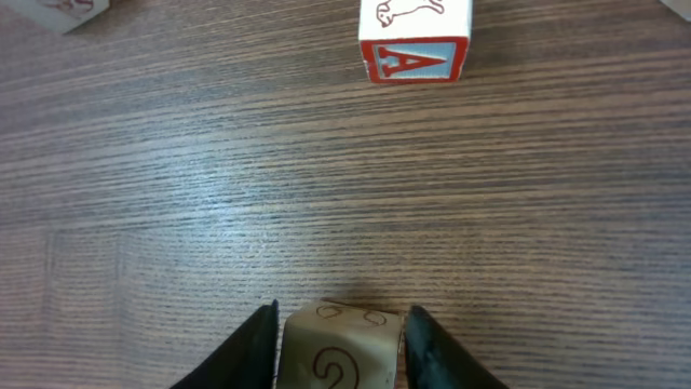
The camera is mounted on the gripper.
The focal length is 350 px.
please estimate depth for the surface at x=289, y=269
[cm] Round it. 12 cm.
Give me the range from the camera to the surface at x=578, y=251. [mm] 105 mm.
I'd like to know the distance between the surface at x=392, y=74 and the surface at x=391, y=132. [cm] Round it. 2 cm.
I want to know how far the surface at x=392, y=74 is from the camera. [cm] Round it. 11 cm.
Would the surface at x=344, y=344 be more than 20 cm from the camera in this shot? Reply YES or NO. NO.
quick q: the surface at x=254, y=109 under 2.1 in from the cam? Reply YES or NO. NO.
